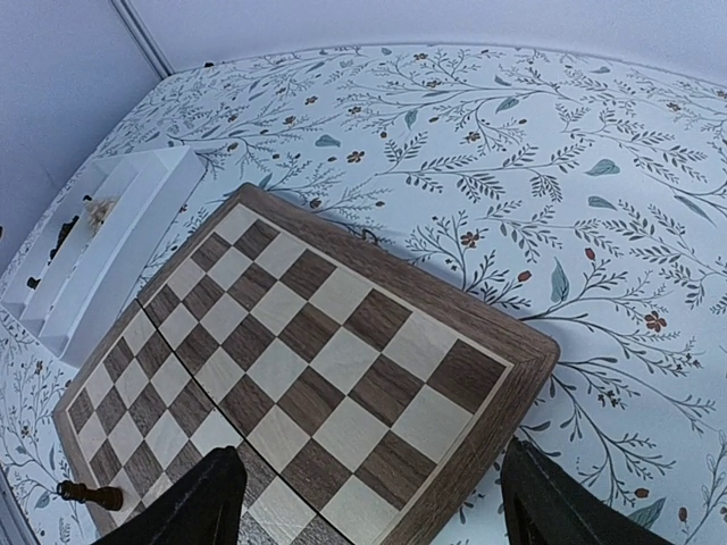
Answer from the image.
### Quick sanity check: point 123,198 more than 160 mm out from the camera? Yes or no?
Yes

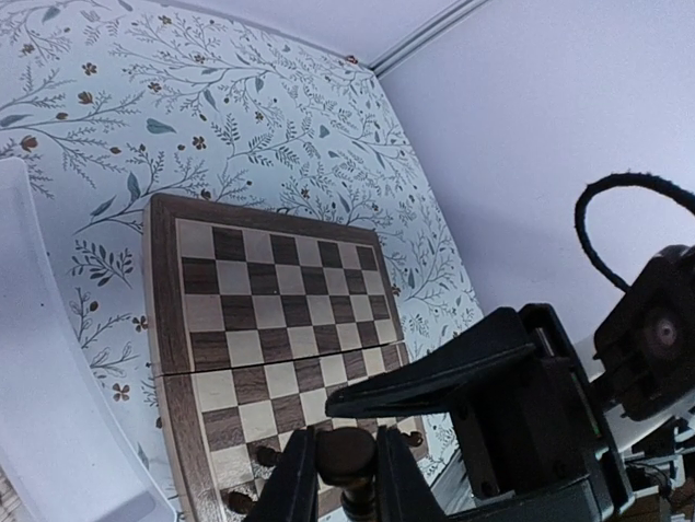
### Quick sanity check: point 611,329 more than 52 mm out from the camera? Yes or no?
Yes

